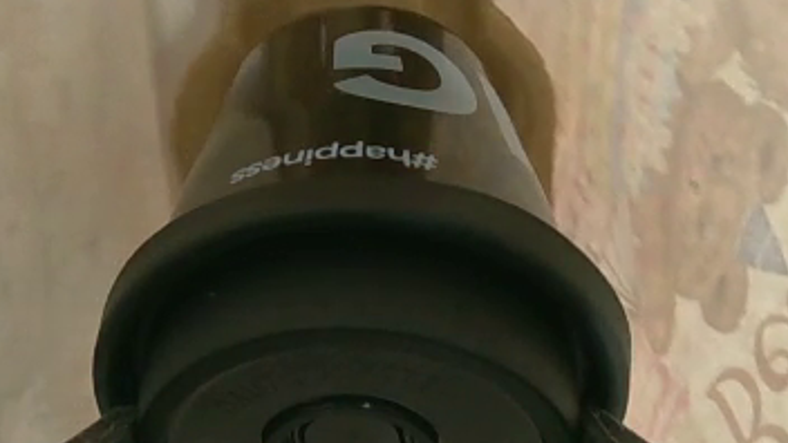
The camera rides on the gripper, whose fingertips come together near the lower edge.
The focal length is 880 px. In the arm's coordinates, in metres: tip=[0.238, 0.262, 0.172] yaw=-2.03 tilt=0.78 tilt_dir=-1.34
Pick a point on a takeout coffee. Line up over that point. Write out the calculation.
Takeout coffee: pixel (361, 437)
Going straight down, the gripper lands at: (359, 424)
Gap right in the image ≈ -0.010 m
Gap up in the image ≈ 0.009 m
Image right, in the arm's axes = (cos(yaw), sin(yaw)) = (cos(-2.03), sin(-2.03)) = (-0.443, -0.896)
Image up, in the arm's axes = (-sin(yaw), cos(yaw)) = (0.896, -0.443)
Move = gap right × image right + gap up × image up = -0.010 × (-0.443, -0.896) + 0.009 × (0.896, -0.443) = (0.012, 0.005) m
New position = tip + move = (0.238, 0.262) + (0.012, 0.005) = (0.250, 0.267) m
Distance to move = √(0.012² + 0.005²) = 0.013 m
Lined up to begin with (within 0.02 m)? 0.013 < 0.02, so yes
